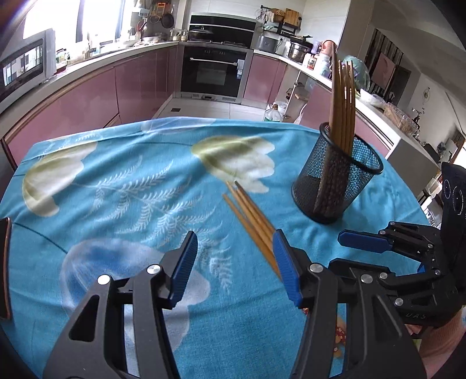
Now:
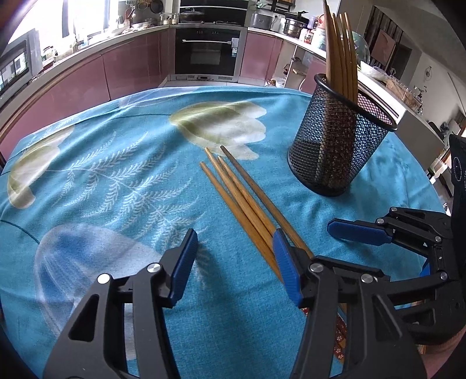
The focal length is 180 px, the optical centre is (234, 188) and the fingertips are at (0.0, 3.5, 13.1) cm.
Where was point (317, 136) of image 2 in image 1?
[317, 173]
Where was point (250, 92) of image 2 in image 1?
[260, 127]
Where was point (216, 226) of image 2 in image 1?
[237, 246]
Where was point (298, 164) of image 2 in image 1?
[300, 197]
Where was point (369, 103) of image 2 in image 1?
[363, 146]
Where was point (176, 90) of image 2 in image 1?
[195, 120]
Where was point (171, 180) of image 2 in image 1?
[199, 207]
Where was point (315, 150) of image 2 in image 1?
[315, 185]
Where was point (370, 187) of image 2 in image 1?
[360, 215]
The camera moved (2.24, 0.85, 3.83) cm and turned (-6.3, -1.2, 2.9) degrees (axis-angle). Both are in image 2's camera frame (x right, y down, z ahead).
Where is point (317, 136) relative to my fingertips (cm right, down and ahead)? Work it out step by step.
In image 1: (317, 173)
Lens distortion: too large to triangulate
Estimated depth ≈ 14.1 cm
Right of the camera ≈ 7.2 cm
Down from the camera ≈ -4.6 cm
Offset = (right, down, depth) − fingertips = (7.2, -4.6, 14.1) − (0.0, 3.5, 13.1) = (7.2, -8.1, 1.0) cm
Between the fingers? no
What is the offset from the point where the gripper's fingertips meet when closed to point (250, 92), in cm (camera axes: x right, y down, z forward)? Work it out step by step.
In image 1: (260, 127)
Lens distortion: large, but it has little effect on this depth
With the camera's turn undone = (260, 127) rotated by (6.3, 1.2, -2.9) degrees = (261, 102)
Parallax in x = 261 − 250 = 11 px
Pixels from centre = 261 − 234 = 27 px
Depth = (focal length × move right − pixels from centre × move ahead) / parallax = (180 × 2.24 − 27 × 3.83) / 11 = (403.2 − 103.41) / 11 = 299.79 / 11 = 27.3 cm
Right of the camera ≈ 2.7 cm
Down from the camera ≈ -16.2 cm
Offset = (right, down, depth) − fingertips = (2.7, -16.2, 27.3) − (0.0, 3.5, 13.1) = (2.7, -19.7, 14.2) cm
Between the fingers? no
